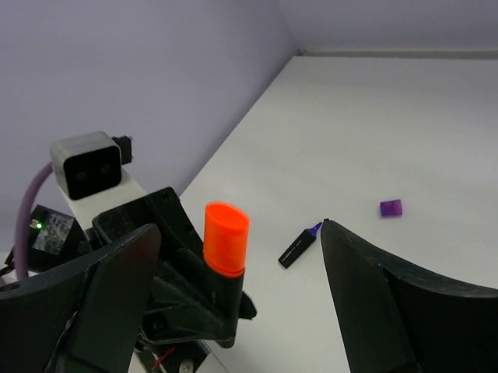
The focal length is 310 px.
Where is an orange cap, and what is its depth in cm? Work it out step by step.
Pixel: (227, 223)
Endpoints: (224, 275), (228, 204)
Size in pixels = √((228 - 224)² + (275 - 204)²) = 71 px
Actual size ≈ 3.9 cm
Depth = focal length · actual size / size in pixels = 310 · 3.9 / 71 = 17.0 cm
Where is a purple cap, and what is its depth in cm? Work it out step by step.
Pixel: (390, 207)
Endpoints: (381, 210), (401, 207)
Size in pixels = √((401 - 381)² + (210 - 207)²) = 20 px
Actual size ≈ 3.0 cm
Depth = focal length · actual size / size in pixels = 310 · 3.0 / 20 = 46.5 cm
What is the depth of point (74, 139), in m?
0.223
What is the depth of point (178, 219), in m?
0.238
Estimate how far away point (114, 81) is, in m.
0.635
